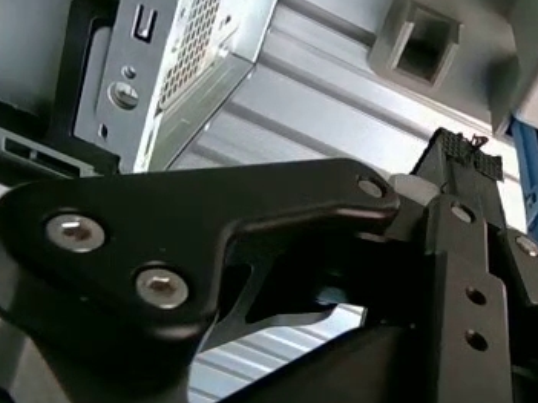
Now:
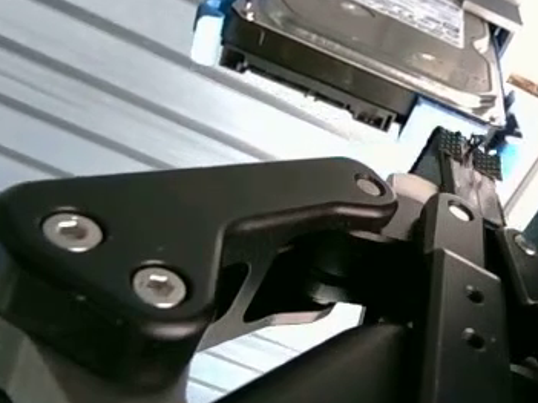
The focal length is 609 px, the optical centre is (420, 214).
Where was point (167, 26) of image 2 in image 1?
[375, 148]
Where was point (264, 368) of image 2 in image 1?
out of view
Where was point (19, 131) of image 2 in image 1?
hidden
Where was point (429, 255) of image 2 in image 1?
on the gripper
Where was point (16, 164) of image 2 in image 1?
hidden
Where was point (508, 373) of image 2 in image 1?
on the gripper
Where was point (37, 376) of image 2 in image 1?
on the gripper
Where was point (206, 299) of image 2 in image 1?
on the gripper
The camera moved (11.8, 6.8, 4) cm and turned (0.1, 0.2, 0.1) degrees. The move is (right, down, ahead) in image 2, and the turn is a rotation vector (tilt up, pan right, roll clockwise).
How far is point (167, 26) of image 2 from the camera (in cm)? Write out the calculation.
Match in image 1: (375, 148)
Lens distortion: small
Without the rotation = (375, 148) rotated by (-0.1, -0.2, -0.1) degrees = (373, 149)
Parallax in x = 373 - 167 = 206 px
Pixels from centre = 373 - 420 = -47 px
Depth = (focal length * move right - pixels from centre * move ahead) / parallax = (609 * 11.8 - (-47) * 4) / 206 = (7186.2 - (-188)) / 206 = 7374.2 / 206 = 35.8 cm
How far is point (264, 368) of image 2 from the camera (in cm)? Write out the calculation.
Match in image 1: out of view, so can't triangulate
Estimated depth ~ 51.0 cm
